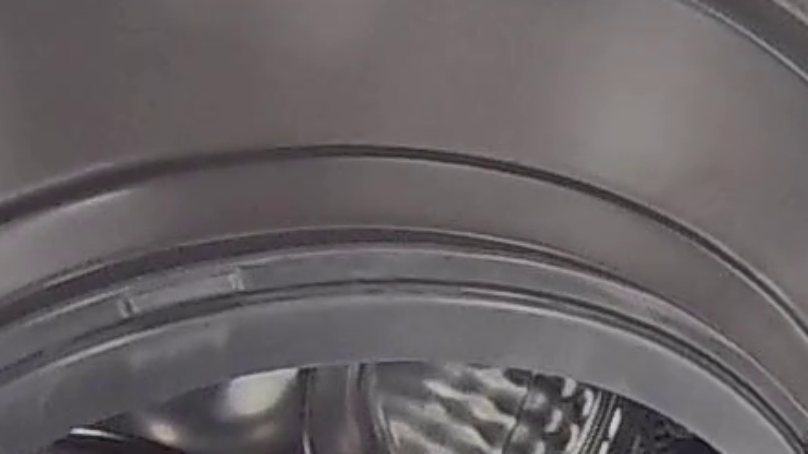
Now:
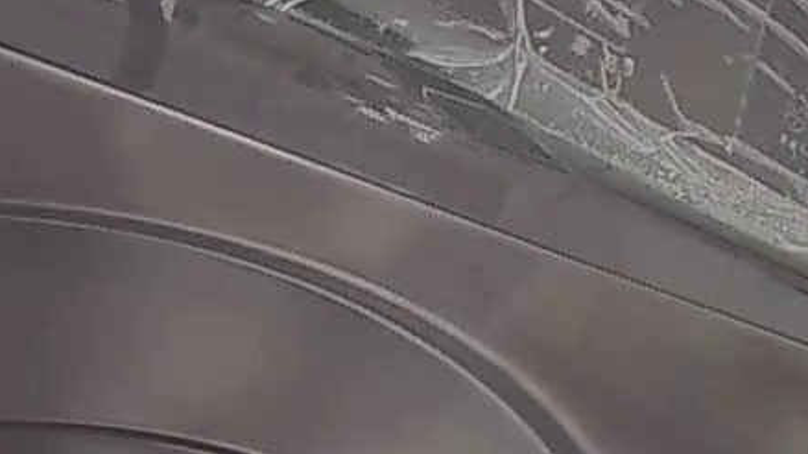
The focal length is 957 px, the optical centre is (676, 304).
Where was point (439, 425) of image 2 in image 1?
out of view
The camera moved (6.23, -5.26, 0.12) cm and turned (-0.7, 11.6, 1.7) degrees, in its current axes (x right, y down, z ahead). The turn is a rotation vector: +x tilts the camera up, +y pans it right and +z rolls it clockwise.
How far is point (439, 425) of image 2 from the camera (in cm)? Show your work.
Match in image 1: out of view, so can't triangulate
Depth ≈ 24.1 cm
